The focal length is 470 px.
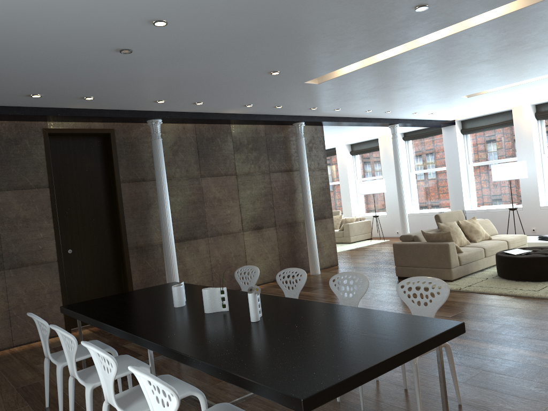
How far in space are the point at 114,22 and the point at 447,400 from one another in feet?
11.3

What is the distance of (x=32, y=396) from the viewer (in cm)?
424

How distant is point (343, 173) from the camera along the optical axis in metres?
15.3

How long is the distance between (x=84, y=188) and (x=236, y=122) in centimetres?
273

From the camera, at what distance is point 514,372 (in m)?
3.60

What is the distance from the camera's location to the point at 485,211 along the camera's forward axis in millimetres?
11793

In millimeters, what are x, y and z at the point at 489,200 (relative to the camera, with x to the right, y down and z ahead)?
(5474, -115, 12032)

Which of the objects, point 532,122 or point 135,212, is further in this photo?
point 532,122

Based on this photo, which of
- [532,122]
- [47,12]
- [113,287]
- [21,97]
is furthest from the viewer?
[532,122]

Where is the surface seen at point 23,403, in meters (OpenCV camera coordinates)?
(-2.16, 1.71, 4.09)

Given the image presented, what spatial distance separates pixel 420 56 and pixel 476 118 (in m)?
7.26

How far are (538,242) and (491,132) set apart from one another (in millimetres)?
4112

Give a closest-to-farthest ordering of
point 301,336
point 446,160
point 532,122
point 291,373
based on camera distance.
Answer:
1. point 291,373
2. point 301,336
3. point 532,122
4. point 446,160

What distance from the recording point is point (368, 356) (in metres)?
2.21

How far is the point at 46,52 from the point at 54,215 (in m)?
2.90

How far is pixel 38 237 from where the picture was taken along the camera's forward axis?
20.7 ft

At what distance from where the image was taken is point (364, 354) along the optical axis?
2240 millimetres

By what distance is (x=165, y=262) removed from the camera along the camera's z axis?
7177mm

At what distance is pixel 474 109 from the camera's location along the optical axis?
1054cm

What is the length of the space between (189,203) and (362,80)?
332 cm

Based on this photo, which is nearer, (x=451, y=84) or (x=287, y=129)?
(x=451, y=84)

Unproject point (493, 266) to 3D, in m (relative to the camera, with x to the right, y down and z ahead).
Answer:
(3.57, 1.00, 7.72)

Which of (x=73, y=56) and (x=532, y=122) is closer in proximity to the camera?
(x=73, y=56)
